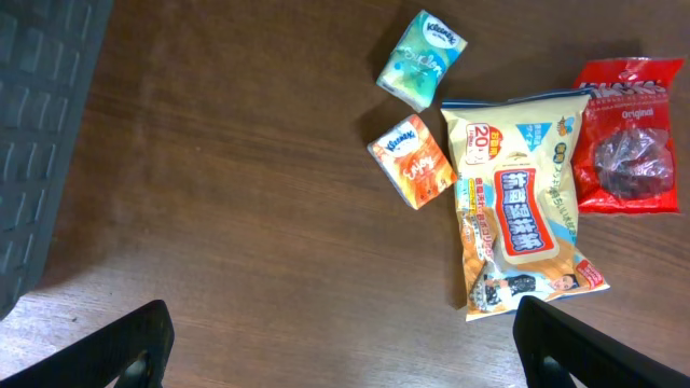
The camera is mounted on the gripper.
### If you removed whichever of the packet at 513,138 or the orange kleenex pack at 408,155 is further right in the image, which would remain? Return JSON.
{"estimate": "the orange kleenex pack"}

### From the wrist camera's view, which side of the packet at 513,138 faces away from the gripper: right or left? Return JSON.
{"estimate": "right"}

